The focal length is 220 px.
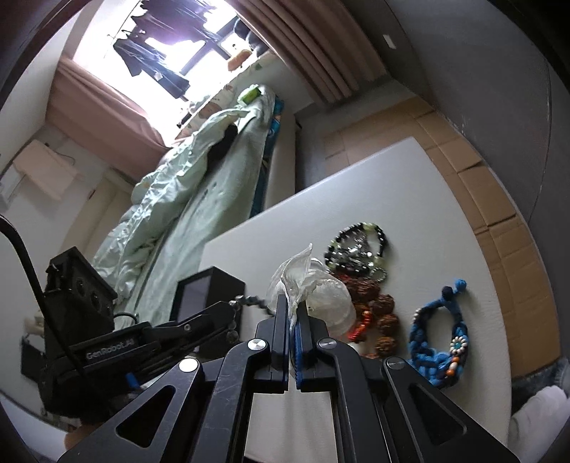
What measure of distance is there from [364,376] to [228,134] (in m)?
0.91

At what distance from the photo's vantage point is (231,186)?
0.61 metres

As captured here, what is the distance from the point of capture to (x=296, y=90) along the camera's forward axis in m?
1.36

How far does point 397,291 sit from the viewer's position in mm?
171

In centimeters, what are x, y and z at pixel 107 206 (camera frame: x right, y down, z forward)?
(-202.1, -44.2, 181.9)

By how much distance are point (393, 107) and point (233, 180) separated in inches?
40.73

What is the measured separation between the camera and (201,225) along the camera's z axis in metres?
0.55

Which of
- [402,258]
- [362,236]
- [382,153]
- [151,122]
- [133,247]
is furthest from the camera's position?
[151,122]

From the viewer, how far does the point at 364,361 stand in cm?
7.1

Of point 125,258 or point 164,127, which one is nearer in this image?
point 125,258

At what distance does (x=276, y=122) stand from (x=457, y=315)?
1.21 meters

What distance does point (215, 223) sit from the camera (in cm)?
52.4

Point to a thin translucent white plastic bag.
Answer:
[310,285]

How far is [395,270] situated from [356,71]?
158.1 centimetres

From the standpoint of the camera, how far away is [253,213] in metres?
0.67

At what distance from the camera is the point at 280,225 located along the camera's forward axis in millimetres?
322

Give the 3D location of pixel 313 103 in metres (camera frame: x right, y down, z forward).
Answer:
(0.196, -1.102, 1.437)

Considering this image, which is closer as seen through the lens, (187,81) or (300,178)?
(300,178)
